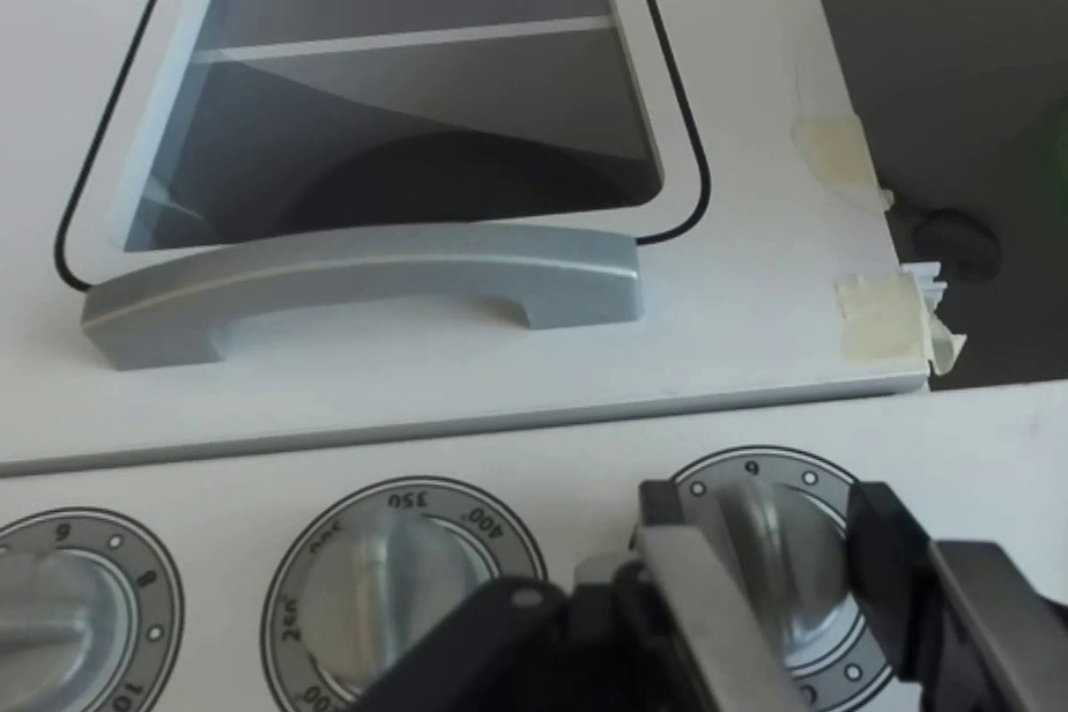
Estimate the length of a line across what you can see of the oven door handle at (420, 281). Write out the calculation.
Actual size ≈ 12.2 cm
Edge pixels: (82, 315), (637, 260)
Size in pixels = √((637 - 82)² + (315 - 260)²) = 558 px
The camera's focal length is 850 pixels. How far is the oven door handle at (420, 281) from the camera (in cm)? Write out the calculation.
Depth = focal length × actual size / size in pixels = 850 × 12.2 / 558 = 18.6 cm
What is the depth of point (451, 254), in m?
0.179
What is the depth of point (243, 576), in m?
0.177
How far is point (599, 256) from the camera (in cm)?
18.8
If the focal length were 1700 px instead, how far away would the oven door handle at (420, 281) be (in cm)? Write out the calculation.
Depth = focal length × actual size / size in pixels = 1700 × 12.2 / 558 = 37.2 cm
